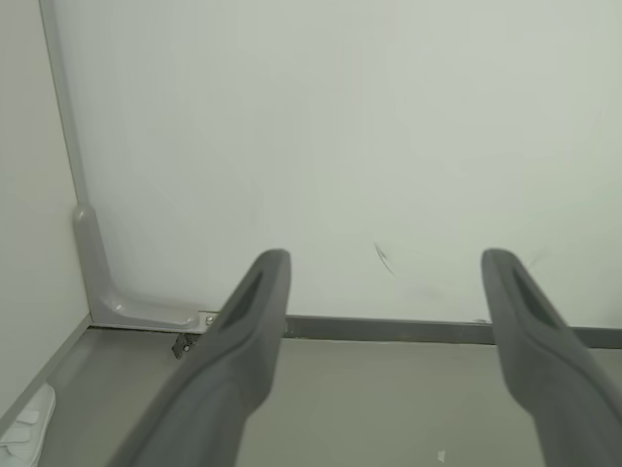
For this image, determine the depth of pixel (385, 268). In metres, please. Around 0.794 m.
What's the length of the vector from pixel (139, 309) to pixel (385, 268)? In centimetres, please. About 38.7 cm, straight-line.
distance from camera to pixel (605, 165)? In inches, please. Pixel (605, 165) sits about 26.0 in away.
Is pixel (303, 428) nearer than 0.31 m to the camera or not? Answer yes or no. No.
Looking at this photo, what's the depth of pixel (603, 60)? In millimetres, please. Maybe 585 mm.
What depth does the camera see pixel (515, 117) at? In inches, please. The depth is 25.3 in.
